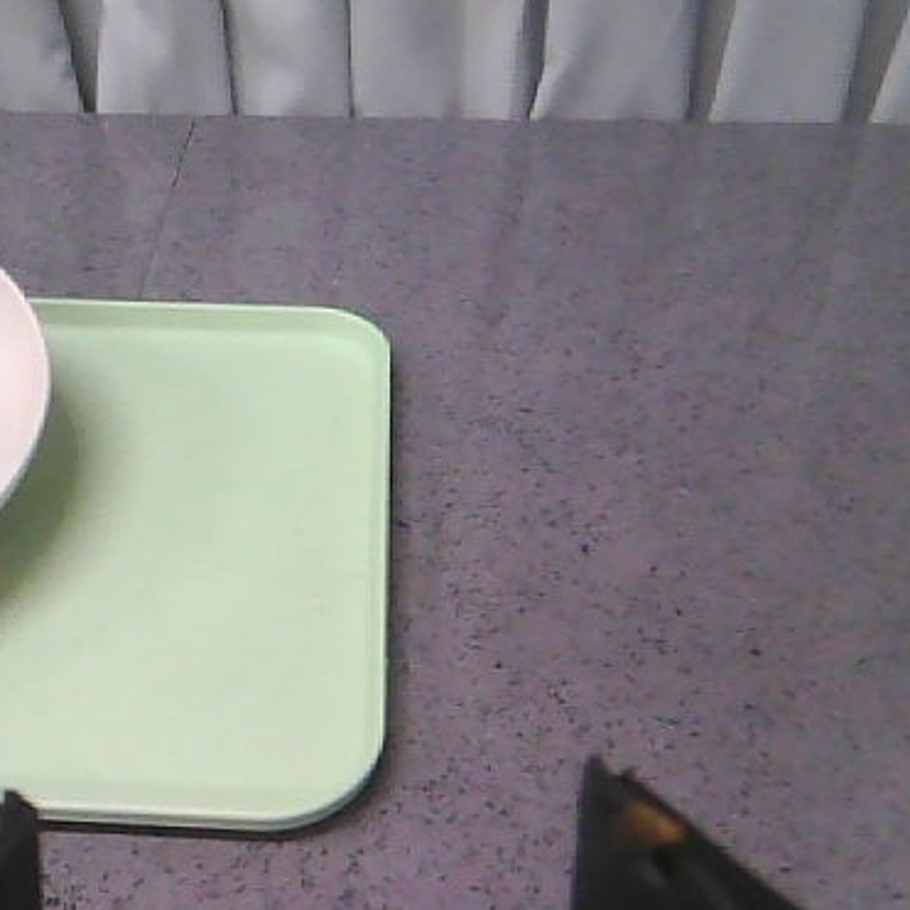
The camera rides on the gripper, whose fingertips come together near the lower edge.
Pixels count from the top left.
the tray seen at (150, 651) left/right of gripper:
left
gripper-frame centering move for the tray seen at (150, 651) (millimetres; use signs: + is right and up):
-46, -96
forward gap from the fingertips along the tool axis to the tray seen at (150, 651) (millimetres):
256
